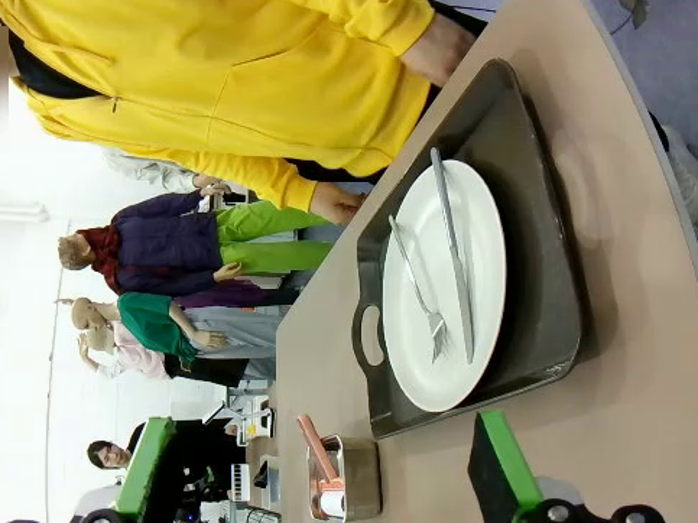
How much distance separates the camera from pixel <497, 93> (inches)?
Looks like 18 inches.
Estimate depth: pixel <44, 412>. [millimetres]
About 3953 millimetres.
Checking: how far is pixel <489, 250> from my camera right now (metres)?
Roughly 0.45 metres.
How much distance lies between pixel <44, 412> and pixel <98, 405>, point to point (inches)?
It comes to 21 inches.
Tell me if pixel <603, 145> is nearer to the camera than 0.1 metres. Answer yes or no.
no
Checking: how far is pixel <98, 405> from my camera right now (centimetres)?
It's roughly 416 centimetres from the lens.
